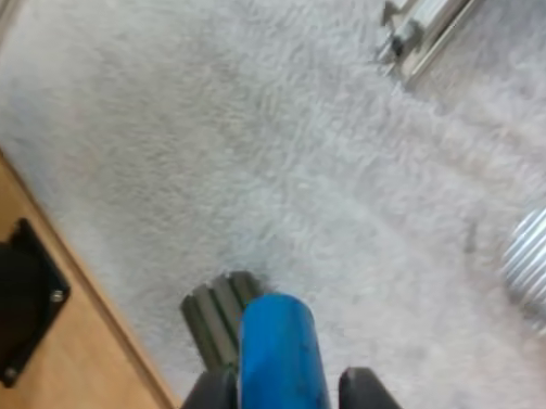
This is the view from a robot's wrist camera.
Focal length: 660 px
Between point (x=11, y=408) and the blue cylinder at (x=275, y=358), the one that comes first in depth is the blue cylinder at (x=275, y=358).
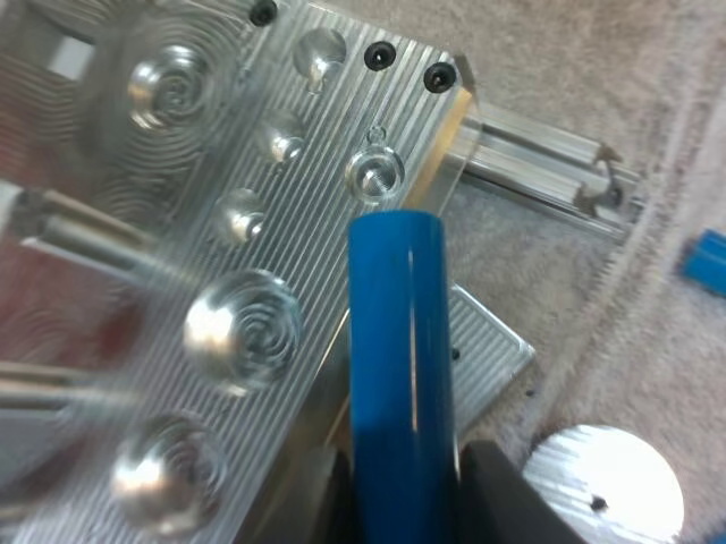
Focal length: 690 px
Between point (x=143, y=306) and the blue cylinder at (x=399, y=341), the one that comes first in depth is the blue cylinder at (x=399, y=341).
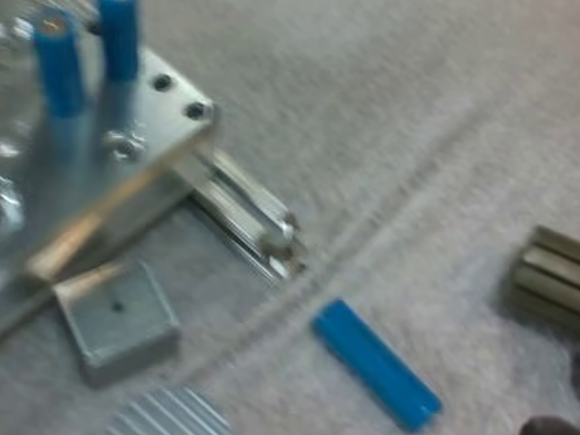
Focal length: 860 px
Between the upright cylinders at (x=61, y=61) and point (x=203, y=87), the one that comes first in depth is the upright cylinders at (x=61, y=61).
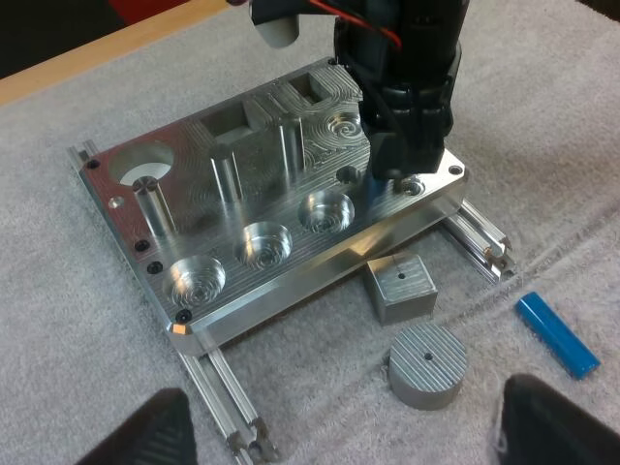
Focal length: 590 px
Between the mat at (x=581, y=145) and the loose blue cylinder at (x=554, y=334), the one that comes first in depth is the loose blue cylinder.
